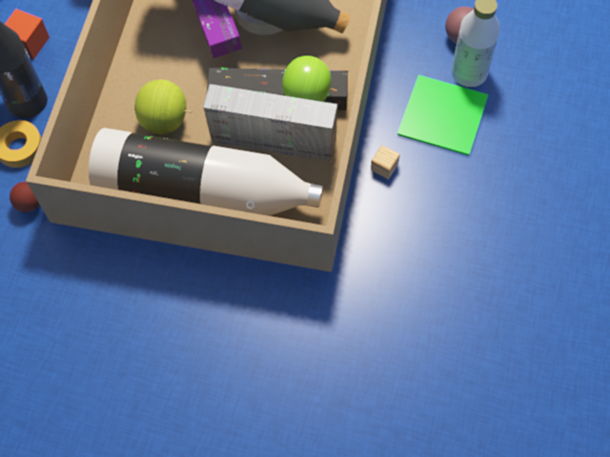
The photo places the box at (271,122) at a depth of 1.27 m.
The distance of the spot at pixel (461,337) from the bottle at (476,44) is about 0.41 m.
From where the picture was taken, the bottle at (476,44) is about 1.30 m away.
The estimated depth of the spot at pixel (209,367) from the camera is 1.21 m.
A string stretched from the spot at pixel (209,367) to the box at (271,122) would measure 0.34 m.
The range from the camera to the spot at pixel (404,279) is 1.26 m.
